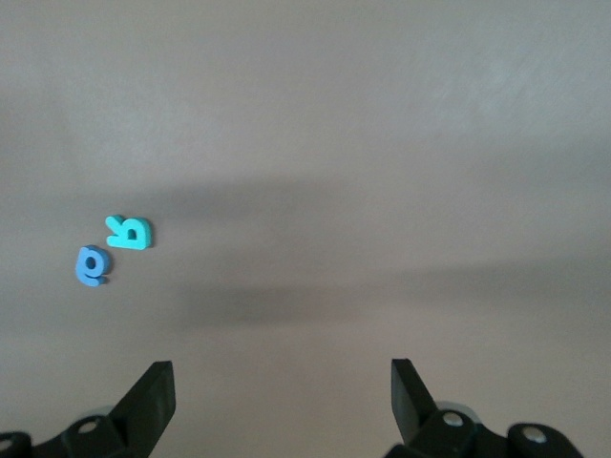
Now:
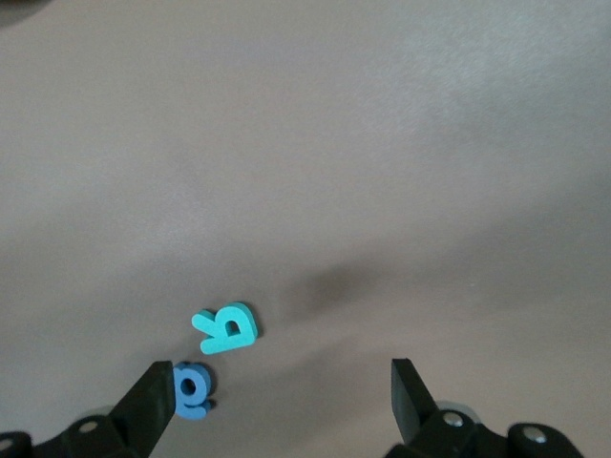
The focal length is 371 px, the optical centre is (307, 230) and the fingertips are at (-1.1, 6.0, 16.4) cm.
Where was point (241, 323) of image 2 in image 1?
[139, 233]
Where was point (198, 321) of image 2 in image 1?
[109, 221]
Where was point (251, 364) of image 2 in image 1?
[143, 263]
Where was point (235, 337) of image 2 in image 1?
[132, 241]
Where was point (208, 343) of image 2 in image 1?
[113, 238]
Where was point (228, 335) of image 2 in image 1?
[128, 238]
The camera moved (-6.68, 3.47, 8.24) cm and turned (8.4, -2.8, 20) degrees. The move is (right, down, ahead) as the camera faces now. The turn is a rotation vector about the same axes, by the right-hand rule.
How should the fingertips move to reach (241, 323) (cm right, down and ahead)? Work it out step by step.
Match in image 1: (139, 233)
Lens distortion: small
Without the rotation = (139, 233) rotated by (-8.4, 2.8, -20) degrees = (177, 341)
Disparity in x = 177 - 241 = -64 px
Pixels from centre = 177 - 307 = -130 px
Depth = (focal length × move right - pixels from centre × move ahead) / disparity = (371 × (-6.68) - (-130) × 8.24) / (-64) = (-2478.28 - (-1071.2)) / (-64) = -1407.08 / (-64) = 22.0 cm
Right of the camera = (x - centre x) × depth / focal length = (241 - 307) × 22.0 / 371 = -3.9 cm
Down from the camera = (y - centre y) × depth / focal length = (323 - 230) × 22.0 / 371 = 5.5 cm
Offset = (right, down, depth) - fingertips = (-3.9, 5.5, 22.0) - (-1.1, 6.0, 16.4) = (-2.8, -0.5, 5.6) cm
Between the fingers? no
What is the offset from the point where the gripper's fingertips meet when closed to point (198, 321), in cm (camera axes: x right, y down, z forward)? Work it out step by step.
Match in image 1: (109, 221)
Lens distortion: small
Without the rotation = (109, 221) rotated by (-8.4, 2.8, -20) degrees = (146, 339)
Disparity in x = 146 - 198 = -52 px
Pixels from centre = 146 - 307 = -161 px
Depth = (focal length × move right - pixels from centre × move ahead) / disparity = (371 × (-6.68) - (-161) × 8.24) / (-52) = (-2478.28 - (-1326.64)) / (-52) = -1151.64 / (-52) = 22.1 cm
Right of the camera = (x - centre x) × depth / focal length = (198 - 307) × 22.1 / 371 = -6.5 cm
Down from the camera = (y - centre y) × depth / focal length = (321 - 230) × 22.1 / 371 = 5.4 cm
Offset = (right, down, depth) - fingertips = (-6.5, 5.4, 22.1) - (-1.1, 6.0, 16.4) = (-5.4, -0.6, 5.7) cm
Between the fingers? no
